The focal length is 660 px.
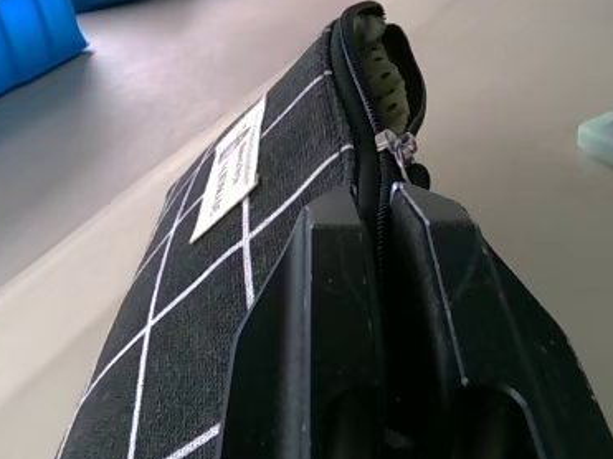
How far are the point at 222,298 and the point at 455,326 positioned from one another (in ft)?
0.285

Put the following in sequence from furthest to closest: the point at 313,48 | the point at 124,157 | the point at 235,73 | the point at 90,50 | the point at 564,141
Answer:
the point at 90,50
the point at 235,73
the point at 124,157
the point at 564,141
the point at 313,48

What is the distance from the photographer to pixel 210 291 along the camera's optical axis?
153mm

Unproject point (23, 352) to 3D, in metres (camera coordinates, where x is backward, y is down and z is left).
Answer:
(-0.228, 0.041, 0.096)

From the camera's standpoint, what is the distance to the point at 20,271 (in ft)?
0.891

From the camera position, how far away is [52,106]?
43.9cm

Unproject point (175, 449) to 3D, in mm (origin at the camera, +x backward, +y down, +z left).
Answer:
(-124, 40, 24)

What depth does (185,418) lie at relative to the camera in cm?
12.7

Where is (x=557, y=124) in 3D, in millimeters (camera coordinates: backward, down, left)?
(-292, -48, -114)

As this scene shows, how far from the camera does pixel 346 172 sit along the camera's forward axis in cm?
12.0

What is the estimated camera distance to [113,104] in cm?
42.0

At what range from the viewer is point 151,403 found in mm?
140

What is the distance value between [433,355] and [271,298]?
0.059 feet

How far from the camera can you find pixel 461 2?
0.468 meters

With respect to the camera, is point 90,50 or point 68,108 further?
point 90,50

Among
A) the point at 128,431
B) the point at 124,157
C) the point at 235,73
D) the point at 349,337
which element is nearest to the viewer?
the point at 349,337

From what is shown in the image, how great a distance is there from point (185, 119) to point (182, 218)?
0.188 meters

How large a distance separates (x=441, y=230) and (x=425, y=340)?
0.046 ft

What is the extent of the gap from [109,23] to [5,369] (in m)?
0.443

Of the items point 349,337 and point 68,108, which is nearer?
point 349,337

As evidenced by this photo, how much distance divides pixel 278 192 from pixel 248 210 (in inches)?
0.56

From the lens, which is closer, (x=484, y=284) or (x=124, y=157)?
(x=484, y=284)

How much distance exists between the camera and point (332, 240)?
7.2cm
